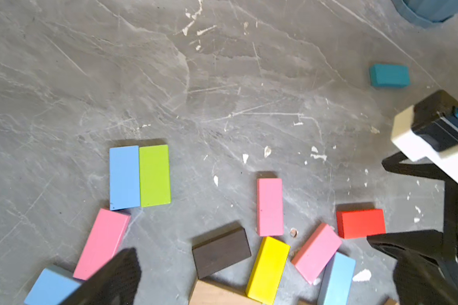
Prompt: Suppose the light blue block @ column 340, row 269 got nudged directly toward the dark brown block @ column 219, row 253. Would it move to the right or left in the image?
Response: left

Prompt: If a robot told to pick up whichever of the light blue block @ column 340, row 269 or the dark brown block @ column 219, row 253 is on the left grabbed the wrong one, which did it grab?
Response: the light blue block

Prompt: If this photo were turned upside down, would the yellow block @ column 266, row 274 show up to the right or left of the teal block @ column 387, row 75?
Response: right

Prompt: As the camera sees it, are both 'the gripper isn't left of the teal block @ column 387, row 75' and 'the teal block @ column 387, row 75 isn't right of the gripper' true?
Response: no

